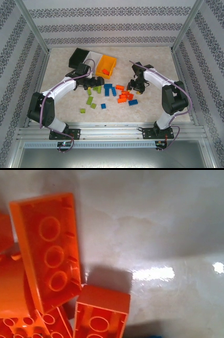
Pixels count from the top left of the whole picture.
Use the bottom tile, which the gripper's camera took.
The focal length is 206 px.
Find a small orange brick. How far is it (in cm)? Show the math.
Pixel: (99, 323)
Edges: (75, 318), (124, 329)
Size in pixels = √((124 − 75)² + (329 − 318)²) = 50 px
Physical size ≈ 3.1 cm
Depth = focal length × physical size ÷ size in pixels = 206 × 3.1 ÷ 50 = 12.8 cm
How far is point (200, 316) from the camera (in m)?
0.137
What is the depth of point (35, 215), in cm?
9.8
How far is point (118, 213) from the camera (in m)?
0.113
